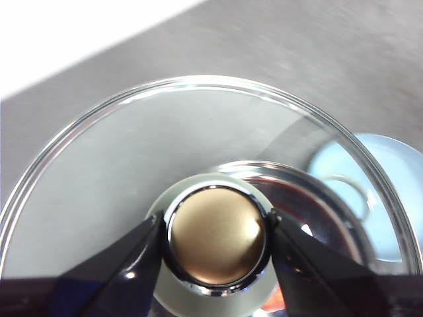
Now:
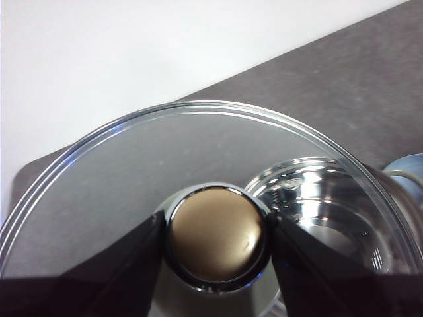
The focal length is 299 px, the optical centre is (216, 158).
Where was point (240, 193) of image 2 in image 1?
moved
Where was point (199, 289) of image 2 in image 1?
moved
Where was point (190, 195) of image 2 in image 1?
moved
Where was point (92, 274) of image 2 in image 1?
on the gripper
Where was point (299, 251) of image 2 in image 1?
on the gripper
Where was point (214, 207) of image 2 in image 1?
moved
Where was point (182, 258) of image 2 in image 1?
moved
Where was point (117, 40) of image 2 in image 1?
out of view
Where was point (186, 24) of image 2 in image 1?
out of view
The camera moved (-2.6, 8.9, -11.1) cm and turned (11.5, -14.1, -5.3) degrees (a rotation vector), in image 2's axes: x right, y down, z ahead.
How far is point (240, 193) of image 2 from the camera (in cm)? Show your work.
In image 1: it moved, so can't triangulate
Depth by eye ≈ 11.8 cm
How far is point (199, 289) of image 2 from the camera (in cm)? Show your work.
In image 1: it moved, so can't triangulate
Depth by eye ≈ 10.5 cm
